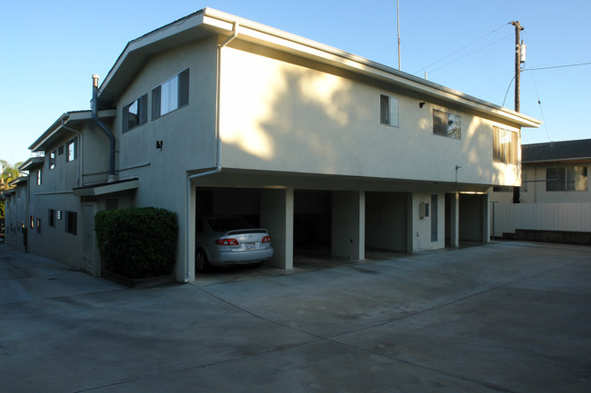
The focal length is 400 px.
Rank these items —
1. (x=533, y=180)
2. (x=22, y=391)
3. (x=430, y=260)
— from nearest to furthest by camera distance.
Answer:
(x=22, y=391), (x=430, y=260), (x=533, y=180)

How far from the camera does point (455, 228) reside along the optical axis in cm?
1673

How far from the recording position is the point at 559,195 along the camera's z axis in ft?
73.2

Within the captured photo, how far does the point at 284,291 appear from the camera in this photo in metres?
8.46

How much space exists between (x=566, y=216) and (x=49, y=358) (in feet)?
67.2

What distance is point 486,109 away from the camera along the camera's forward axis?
48.6ft

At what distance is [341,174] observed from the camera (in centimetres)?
1044

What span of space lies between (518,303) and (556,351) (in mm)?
2729

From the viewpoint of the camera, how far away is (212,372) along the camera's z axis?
442 centimetres

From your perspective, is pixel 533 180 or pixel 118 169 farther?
pixel 533 180

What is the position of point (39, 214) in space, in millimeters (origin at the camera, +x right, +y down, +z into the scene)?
(-13763, 978, 21562)

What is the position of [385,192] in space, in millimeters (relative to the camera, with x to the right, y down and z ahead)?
(3458, -140, 15484)

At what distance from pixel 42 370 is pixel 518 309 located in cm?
734

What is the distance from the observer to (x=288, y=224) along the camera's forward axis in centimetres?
1084

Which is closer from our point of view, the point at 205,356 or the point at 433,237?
the point at 205,356

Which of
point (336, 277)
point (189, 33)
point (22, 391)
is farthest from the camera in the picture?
point (336, 277)

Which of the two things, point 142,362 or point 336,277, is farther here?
point 336,277

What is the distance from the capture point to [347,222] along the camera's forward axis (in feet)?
43.2

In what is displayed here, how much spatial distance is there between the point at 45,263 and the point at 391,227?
14.2 m

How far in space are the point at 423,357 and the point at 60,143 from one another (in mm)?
18766

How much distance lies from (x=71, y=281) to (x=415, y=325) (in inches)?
353

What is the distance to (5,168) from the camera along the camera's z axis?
4094 centimetres

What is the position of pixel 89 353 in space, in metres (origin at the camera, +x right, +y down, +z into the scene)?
(-2.58, 1.97, 5.02)
